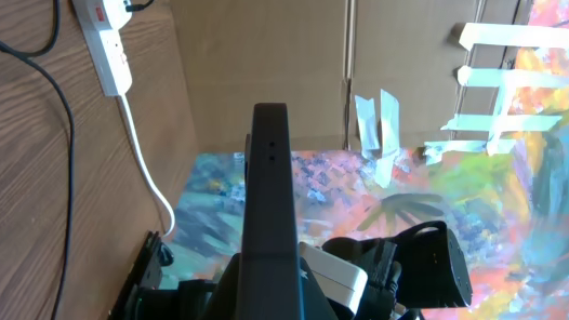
Determine the additional camera distance of the spot at pixel x=560, y=224 over the spot at pixel x=45, y=78. Give it in cm.
78.3cm.
What's the depth of the spot at pixel x=36, y=25 in this frame, in cm?
38.7cm.
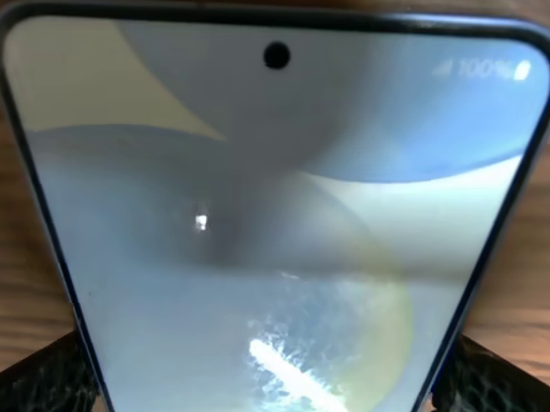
What's the depth of the spot at pixel x=325, y=341 in this frame, in cm?
8.0cm.
